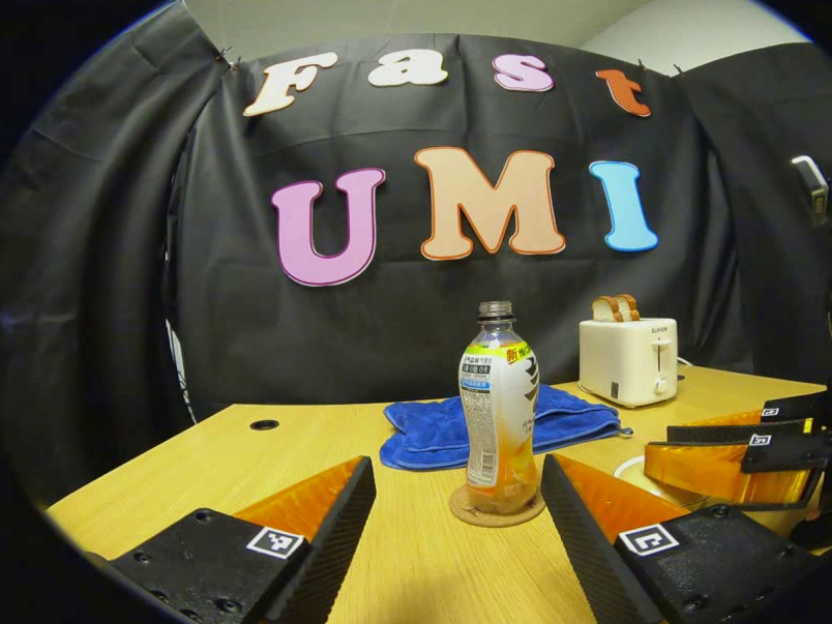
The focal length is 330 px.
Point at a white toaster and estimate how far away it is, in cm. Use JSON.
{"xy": [626, 349], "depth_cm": 52.0}
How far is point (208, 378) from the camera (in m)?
0.60
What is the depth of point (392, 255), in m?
0.71
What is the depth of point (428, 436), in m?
0.41
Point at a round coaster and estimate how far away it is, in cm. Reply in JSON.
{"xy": [461, 504], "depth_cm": 27.2}
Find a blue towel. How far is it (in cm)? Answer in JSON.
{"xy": [428, 442], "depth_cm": 39.7}
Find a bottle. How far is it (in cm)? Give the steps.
Pixel: (497, 366)
Edge pixels: (463, 407), (534, 407)
Size in pixels = 534 − 463 = 71 px
True size ≈ 5.3 cm
Depth = focal length × true size / size in pixels = 330 × 5.3 / 71 = 24.6 cm
